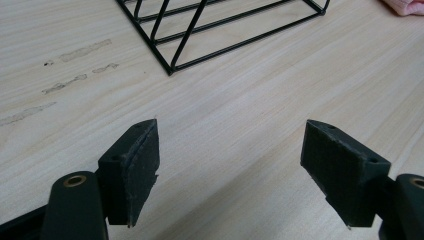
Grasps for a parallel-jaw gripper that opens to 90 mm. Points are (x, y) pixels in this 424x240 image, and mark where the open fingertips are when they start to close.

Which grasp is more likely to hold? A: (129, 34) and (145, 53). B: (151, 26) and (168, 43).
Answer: B

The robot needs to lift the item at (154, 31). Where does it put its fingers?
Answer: [[146, 27], [172, 43]]

